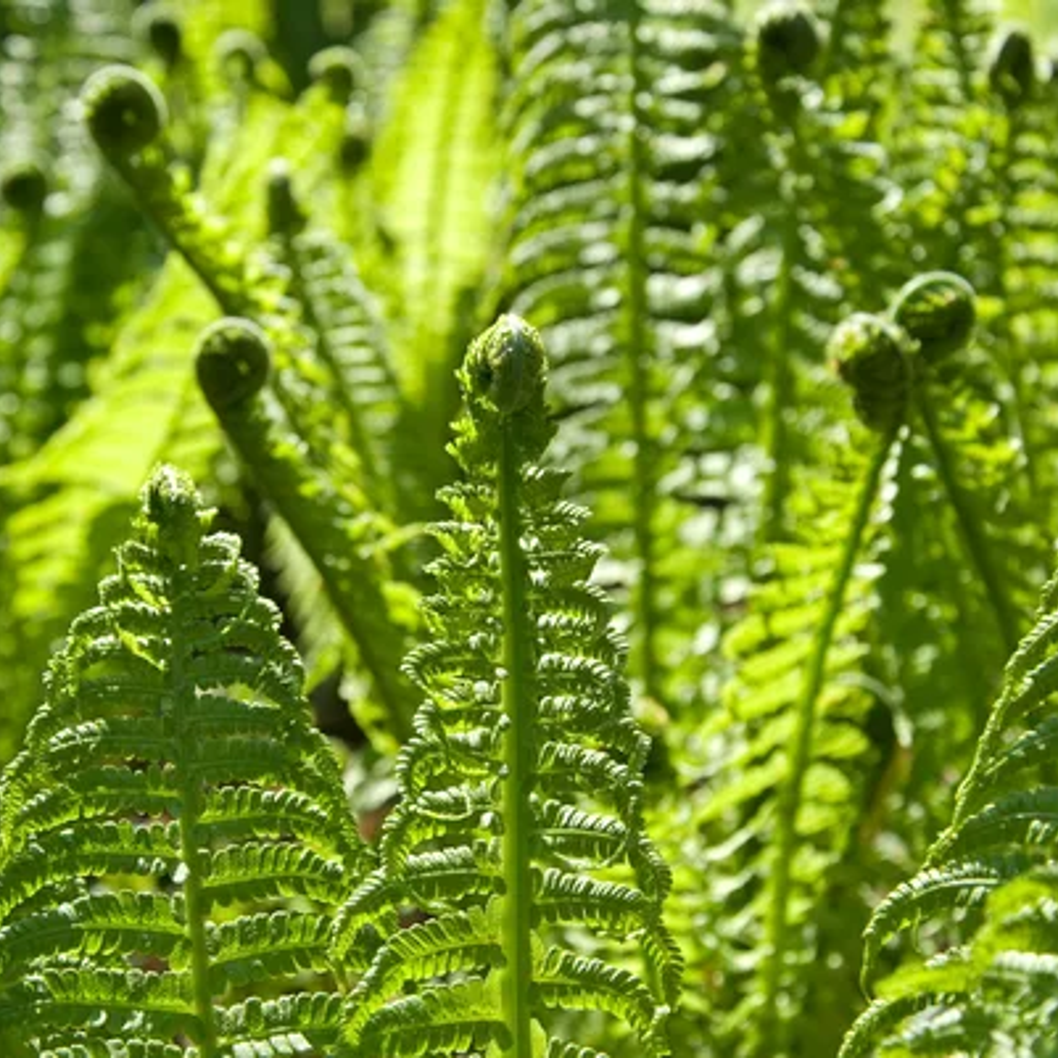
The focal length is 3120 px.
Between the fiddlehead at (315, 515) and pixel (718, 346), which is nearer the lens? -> I'd say the fiddlehead at (315, 515).
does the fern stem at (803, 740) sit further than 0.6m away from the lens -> Yep.
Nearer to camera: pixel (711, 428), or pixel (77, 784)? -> Pixel (77, 784) is nearer the lens.
